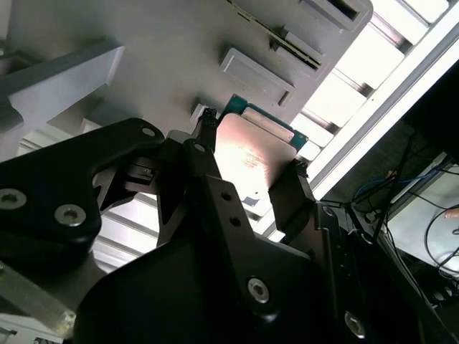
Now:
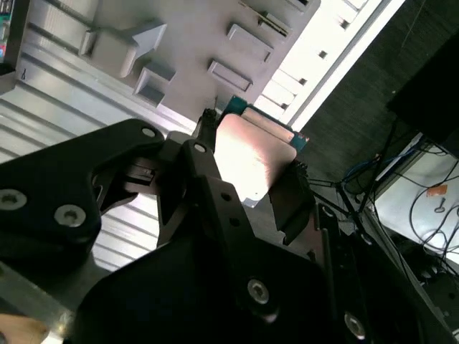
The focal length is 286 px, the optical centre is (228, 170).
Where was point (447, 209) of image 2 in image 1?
out of view
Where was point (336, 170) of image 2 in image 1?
[344, 188]
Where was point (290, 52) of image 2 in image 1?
[317, 89]
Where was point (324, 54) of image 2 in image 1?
[369, 89]
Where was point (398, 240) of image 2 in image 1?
[410, 261]
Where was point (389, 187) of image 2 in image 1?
[403, 207]
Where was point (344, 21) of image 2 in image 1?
[404, 41]
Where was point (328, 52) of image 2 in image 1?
[375, 89]
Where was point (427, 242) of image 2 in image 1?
[443, 265]
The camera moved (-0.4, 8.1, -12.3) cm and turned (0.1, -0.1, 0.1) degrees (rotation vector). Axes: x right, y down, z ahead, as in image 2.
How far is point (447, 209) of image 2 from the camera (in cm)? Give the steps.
Match in image 1: out of view, so can't triangulate
Depth by eye: about 137.6 cm
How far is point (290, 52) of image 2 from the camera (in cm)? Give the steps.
Match in image 1: (317, 89)
Lens distortion: small
Without the rotation = (317, 89) rotated by (-0.1, 0.1, -0.1) degrees = (317, 89)
Shift in y = 89 - 52 = 37 px
Pixels from centre = 89 - 170 = -81 px
Depth = (focal length * move down - pixels from centre * move ahead) / shift = (286 * 8.1 - (-81) * (-12.3)) / 37 = (2316.6 - 996.3) / 37 = 1320.3 / 37 = 35.7 cm
